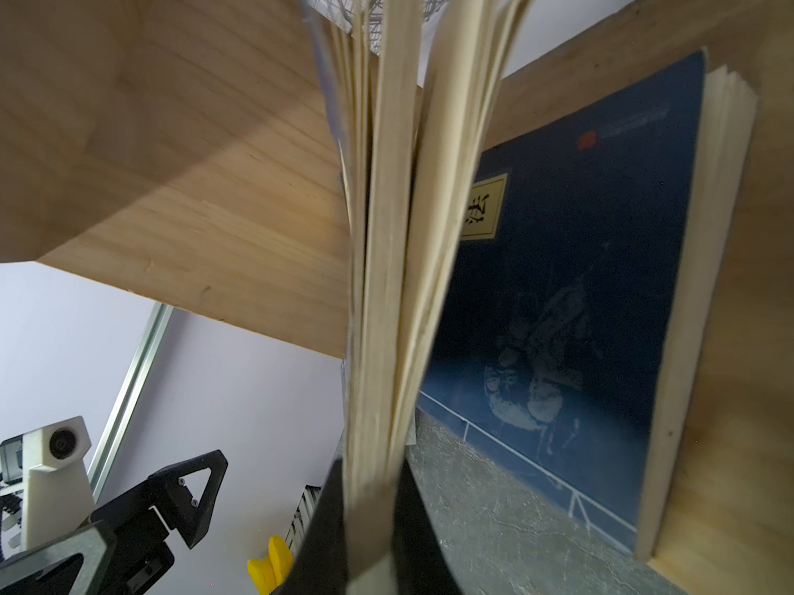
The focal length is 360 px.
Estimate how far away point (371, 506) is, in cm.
6.9
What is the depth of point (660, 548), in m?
0.094
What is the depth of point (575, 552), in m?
0.299
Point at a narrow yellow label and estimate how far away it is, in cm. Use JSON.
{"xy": [489, 190], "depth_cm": 17.6}
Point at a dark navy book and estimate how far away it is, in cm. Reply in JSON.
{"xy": [549, 340], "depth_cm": 12.8}
